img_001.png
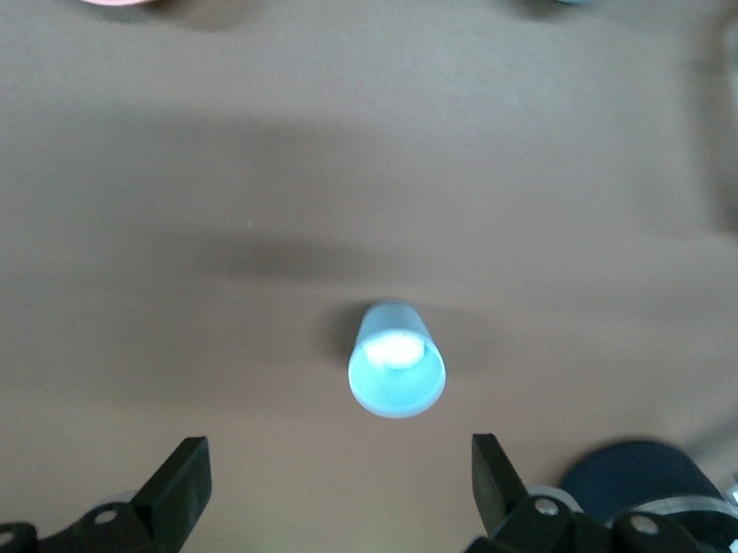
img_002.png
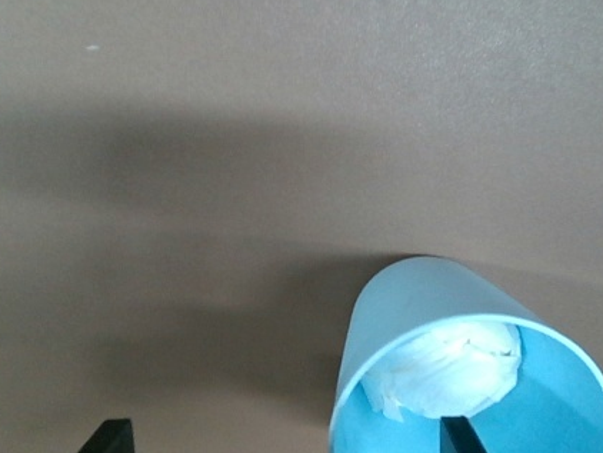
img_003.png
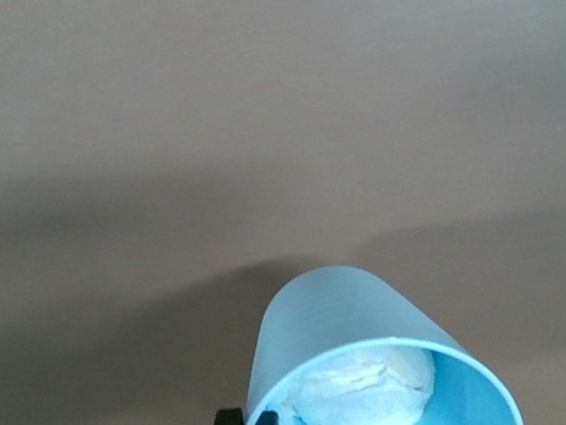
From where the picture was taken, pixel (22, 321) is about 27.5 centimetres away.
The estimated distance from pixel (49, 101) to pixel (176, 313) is 11.4 centimetres.
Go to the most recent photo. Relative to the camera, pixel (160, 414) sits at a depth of 28.5 centimetres.
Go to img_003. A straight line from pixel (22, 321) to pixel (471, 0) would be 25.7 centimetres long.
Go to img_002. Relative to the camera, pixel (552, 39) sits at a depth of 18.7 centimetres.
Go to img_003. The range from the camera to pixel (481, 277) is 26.7 centimetres.
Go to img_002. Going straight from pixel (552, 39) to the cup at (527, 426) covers 12.9 centimetres.
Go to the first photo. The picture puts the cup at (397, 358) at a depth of 40.5 centimetres.
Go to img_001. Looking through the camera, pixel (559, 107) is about 34.8 centimetres away.
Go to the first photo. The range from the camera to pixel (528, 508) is 10.4 centimetres.
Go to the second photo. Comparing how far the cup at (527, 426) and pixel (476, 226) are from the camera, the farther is pixel (476, 226).
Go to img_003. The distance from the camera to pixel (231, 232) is 26.3 centimetres.
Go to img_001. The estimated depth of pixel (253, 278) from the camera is 40.5 centimetres.
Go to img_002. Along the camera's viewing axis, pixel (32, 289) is 22.0 centimetres out.
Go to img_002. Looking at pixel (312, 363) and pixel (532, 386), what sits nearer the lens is pixel (532, 386).
